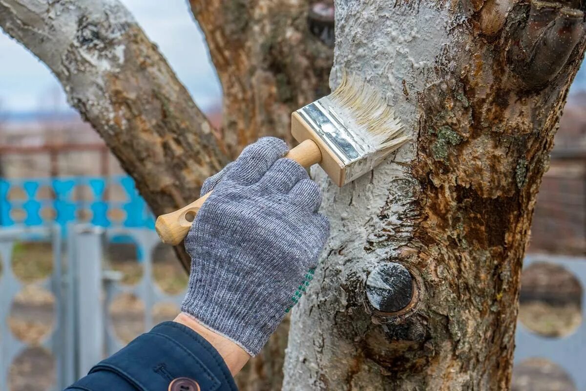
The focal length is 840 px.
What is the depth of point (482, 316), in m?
0.676
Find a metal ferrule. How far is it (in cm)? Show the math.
Position in the image: (340, 137)
Edges: (311, 103), (368, 170)
Size in the image = √((368 - 311)² + (170 - 103)²) = 88 px
Actual size ≈ 7.1 cm
Distance from the camera = focal length × actual size / size in the image = 840 × 7.1 / 88 = 67.8 cm
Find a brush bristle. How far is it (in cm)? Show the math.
Position in the image: (369, 114)
Edges: (342, 79), (399, 146)
Size in the image = √((399 - 342)² + (146 - 79)²) = 88 px
Actual size ≈ 6.9 cm
Distance from the camera = focal length × actual size / size in the image = 840 × 6.9 / 88 = 65.9 cm
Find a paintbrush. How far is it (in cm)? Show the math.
Position in the image: (325, 143)
Edges: (158, 231), (392, 108)
Size in the image = √((392 - 158)² + (231 - 108)²) = 264 px
Actual size ≈ 20.9 cm
Distance from the camera = focal length × actual size / size in the image = 840 × 20.9 / 264 = 66.5 cm
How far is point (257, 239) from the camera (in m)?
0.618
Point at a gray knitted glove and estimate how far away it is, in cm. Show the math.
Position in the image: (253, 244)
Edges: (230, 337), (281, 141)
Size in the image = √((281 - 230)² + (337 - 141)²) = 203 px
Actual size ≈ 15.2 cm
Distance from the camera = focal length × actual size / size in the image = 840 × 15.2 / 203 = 62.9 cm
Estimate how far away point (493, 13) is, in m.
0.598
